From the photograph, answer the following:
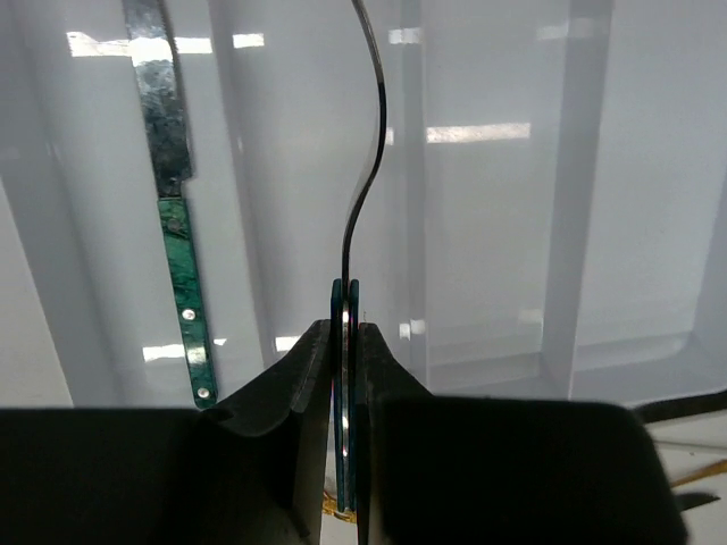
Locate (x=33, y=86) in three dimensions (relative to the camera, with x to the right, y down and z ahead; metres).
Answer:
(-0.136, -0.081, 0.184)

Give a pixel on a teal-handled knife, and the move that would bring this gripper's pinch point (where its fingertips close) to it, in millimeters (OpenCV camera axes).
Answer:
(182, 283), offset (-81, -15, 67)

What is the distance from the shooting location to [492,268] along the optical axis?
24.0cm

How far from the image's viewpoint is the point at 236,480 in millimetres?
52

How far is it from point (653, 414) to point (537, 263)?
0.151m

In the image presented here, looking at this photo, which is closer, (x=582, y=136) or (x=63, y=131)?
(x=63, y=131)

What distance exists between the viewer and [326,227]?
21.8 centimetres

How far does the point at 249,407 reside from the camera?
75 millimetres

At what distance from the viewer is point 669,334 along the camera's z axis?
274mm

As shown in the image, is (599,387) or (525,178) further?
(599,387)

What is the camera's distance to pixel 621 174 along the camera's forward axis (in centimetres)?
23.2

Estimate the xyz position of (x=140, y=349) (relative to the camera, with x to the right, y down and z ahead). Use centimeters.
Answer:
(-11.4, 3.6, 23.0)

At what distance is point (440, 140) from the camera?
0.212m

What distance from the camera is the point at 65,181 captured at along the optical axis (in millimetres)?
198

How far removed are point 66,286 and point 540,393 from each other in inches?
10.62

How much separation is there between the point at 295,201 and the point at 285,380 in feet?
0.440

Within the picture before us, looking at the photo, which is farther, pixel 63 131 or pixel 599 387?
pixel 599 387

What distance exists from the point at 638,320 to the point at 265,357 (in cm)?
22.3

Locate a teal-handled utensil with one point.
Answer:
(344,307)
